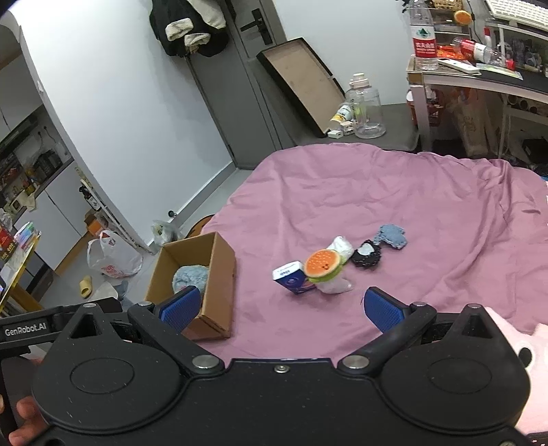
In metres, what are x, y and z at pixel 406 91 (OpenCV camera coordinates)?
(0.538, -0.583, 0.906)

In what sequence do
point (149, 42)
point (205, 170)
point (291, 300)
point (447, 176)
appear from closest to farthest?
point (291, 300)
point (447, 176)
point (149, 42)
point (205, 170)

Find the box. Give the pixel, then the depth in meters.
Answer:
(219, 274), 0.462 meters

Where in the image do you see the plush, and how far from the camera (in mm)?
[189, 278], 470 mm

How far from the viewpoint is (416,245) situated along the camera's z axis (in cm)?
42.0

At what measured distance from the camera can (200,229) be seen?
1519 millimetres

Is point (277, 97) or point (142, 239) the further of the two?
point (142, 239)

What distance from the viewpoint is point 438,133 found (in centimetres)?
92.9

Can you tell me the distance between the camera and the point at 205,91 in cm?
152.2

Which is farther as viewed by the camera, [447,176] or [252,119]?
[252,119]

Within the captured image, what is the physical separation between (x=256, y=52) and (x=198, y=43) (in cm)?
31.6

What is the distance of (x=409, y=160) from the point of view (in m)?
0.59

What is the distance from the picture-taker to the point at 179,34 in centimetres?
93.2

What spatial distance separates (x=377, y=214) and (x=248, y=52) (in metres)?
1.18

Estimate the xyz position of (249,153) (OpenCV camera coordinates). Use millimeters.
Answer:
(-233, -517, 1772)

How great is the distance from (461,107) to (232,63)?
120.7 cm

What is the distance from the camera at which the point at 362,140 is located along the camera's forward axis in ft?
2.66

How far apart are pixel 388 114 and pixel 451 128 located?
310 millimetres

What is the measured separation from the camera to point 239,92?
1399 mm
